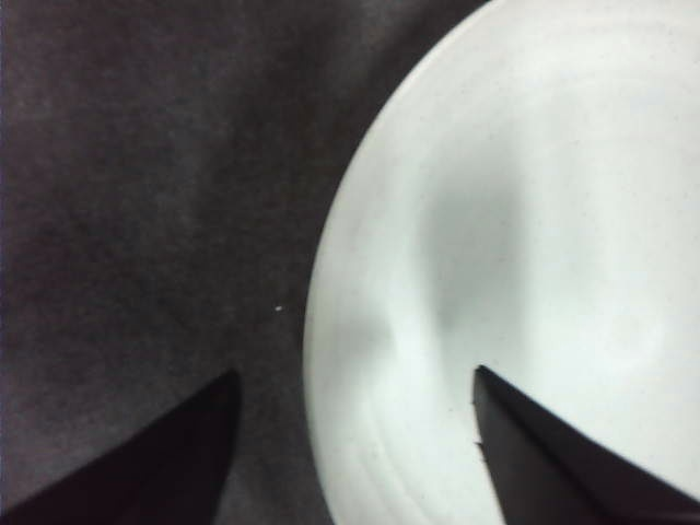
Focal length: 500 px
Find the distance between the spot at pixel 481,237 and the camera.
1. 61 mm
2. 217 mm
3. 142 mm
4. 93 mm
3
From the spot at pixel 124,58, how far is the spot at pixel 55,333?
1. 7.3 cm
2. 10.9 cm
1
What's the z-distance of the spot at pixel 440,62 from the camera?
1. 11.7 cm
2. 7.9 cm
1
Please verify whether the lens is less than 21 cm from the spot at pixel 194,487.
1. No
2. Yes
2
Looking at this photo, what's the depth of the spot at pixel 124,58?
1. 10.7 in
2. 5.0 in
2
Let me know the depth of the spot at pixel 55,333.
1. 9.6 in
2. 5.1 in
2
